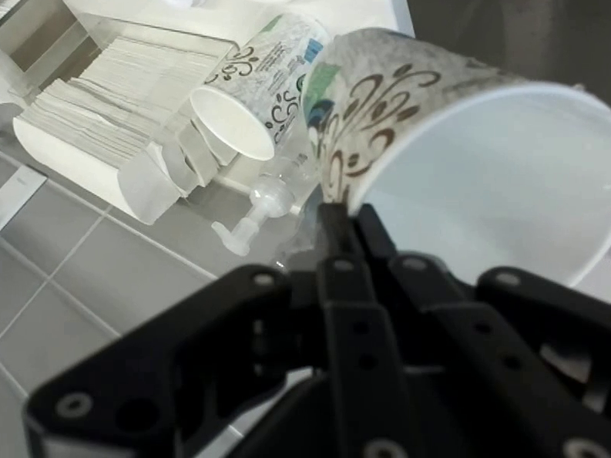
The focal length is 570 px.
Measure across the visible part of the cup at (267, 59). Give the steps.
Real size ≈ 12.4 cm
Opposite edges: (223, 141), (293, 14)
Apparent size = sqrt((293 - 223)^2 + (141 - 14)^2) = 145 px
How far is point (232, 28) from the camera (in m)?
0.578
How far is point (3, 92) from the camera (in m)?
0.834
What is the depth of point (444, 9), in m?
0.481
